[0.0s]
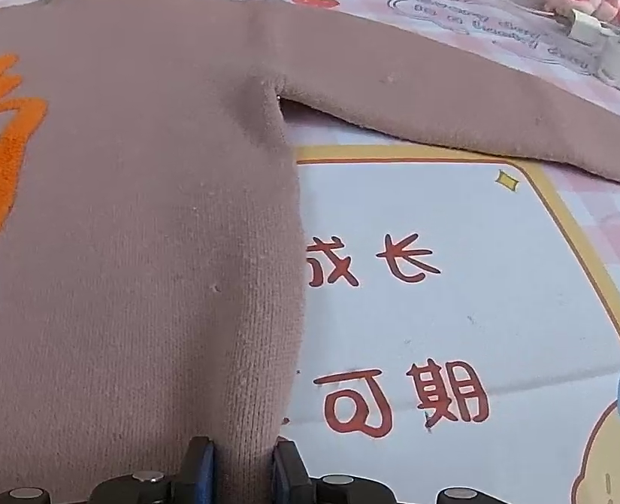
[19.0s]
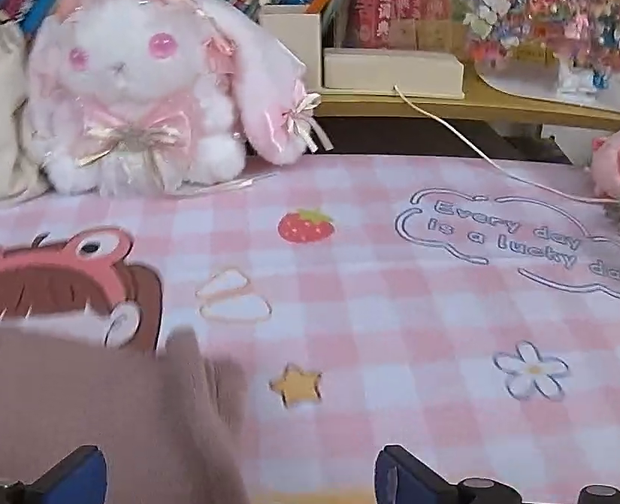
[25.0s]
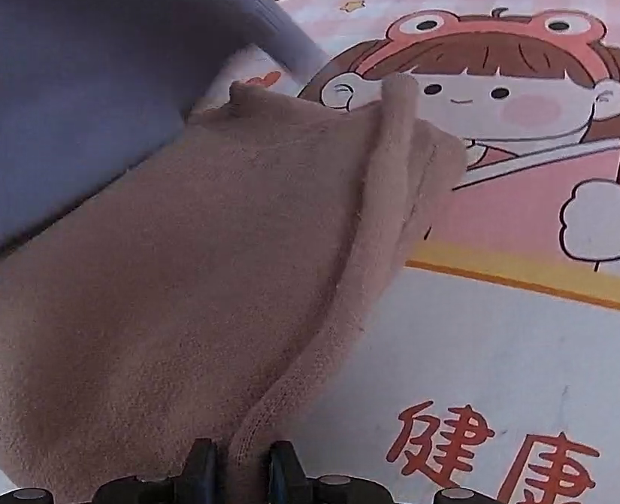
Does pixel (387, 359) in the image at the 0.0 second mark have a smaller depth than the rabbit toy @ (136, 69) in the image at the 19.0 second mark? Yes.
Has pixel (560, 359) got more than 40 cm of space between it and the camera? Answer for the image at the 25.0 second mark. No.
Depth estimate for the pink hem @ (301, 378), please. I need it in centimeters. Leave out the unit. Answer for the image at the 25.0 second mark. 15.5
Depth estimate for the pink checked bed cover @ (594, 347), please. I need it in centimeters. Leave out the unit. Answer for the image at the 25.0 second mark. 16.2
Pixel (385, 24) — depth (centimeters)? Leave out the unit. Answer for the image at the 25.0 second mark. 35.8
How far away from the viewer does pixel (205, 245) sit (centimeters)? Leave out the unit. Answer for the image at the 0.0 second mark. 21.1
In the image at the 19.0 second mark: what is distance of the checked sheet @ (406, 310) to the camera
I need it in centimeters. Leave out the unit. 31.4
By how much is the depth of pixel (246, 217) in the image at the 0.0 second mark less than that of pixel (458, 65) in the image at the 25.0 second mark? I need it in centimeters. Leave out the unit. 7.5
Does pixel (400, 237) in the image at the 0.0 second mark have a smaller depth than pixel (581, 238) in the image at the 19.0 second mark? Yes.
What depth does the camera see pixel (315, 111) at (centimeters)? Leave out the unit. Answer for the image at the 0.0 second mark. 30.0
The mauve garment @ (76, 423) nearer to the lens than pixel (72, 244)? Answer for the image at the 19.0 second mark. Yes.
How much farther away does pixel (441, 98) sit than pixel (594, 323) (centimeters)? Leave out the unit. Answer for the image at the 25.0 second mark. 11.0
